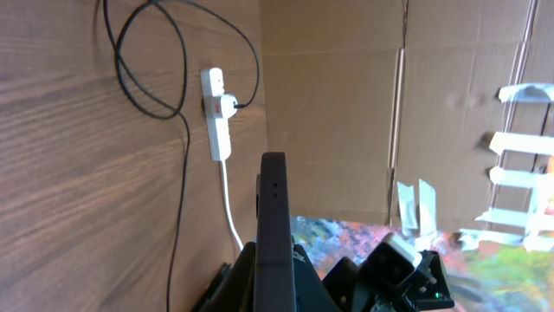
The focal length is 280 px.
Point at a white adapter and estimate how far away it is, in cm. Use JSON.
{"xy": [220, 102], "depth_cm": 59.3}
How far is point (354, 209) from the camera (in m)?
1.038
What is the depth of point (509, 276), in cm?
95.8
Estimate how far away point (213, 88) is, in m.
0.603
